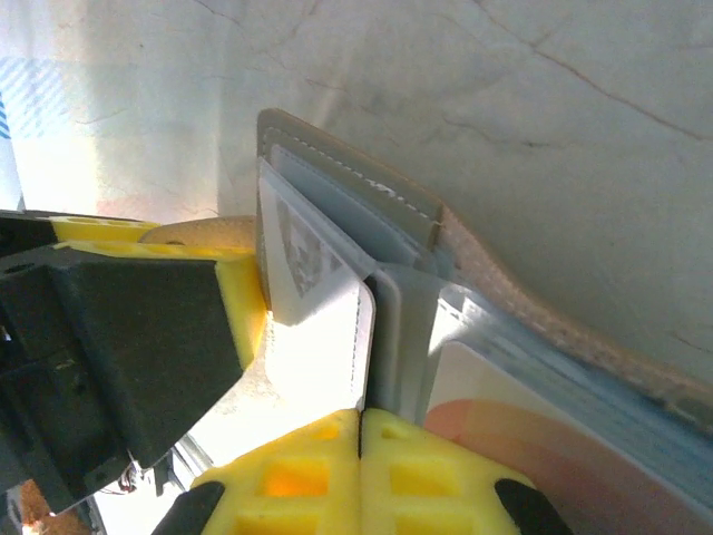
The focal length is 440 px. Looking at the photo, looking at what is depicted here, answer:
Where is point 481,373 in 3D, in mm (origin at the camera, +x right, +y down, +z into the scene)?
(23, 18, 77)

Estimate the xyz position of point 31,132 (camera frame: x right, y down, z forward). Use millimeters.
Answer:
(-272, -117, 369)

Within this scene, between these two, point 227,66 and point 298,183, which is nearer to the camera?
point 298,183

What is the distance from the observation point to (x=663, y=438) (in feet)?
0.208

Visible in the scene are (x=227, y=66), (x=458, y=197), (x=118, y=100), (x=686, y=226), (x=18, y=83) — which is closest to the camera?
(x=686, y=226)

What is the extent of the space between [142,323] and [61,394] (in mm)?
23

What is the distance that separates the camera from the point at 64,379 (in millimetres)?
101

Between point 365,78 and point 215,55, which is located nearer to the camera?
point 365,78

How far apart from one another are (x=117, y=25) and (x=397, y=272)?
0.198 m

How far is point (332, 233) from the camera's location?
0.097 meters

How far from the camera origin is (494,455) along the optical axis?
0.075 meters

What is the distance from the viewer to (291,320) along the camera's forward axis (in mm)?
124

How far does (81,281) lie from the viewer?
9.5 centimetres

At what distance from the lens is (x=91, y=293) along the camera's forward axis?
0.319ft

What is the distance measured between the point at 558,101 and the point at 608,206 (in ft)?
0.067

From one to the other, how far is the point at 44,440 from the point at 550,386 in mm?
109

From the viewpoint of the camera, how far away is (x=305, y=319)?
0.378 feet

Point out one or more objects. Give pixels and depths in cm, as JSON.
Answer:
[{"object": "whitish-grey patterned card", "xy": [295, 251], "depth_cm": 11.2}, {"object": "reddish-pink card", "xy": [535, 446], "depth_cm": 7.1}]
